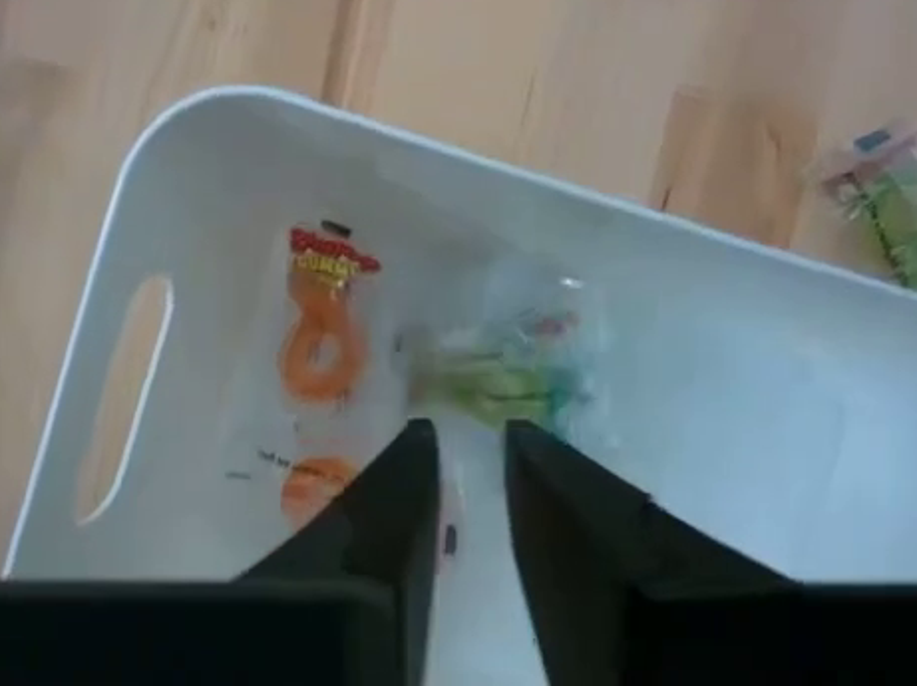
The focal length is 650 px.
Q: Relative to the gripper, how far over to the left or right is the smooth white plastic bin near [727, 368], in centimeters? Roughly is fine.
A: 8 to the right
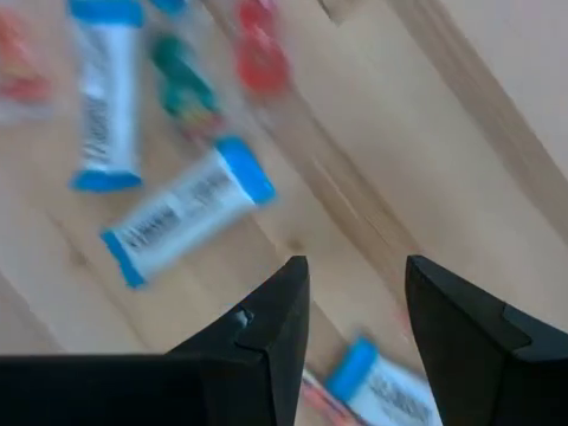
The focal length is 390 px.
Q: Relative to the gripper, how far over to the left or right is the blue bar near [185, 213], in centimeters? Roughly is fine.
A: 8 to the left
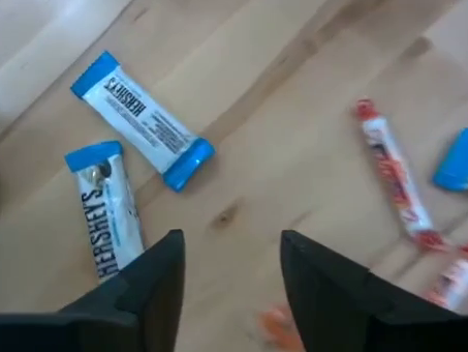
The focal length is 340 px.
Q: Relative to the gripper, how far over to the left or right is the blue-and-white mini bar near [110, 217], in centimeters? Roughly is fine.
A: 6 to the left
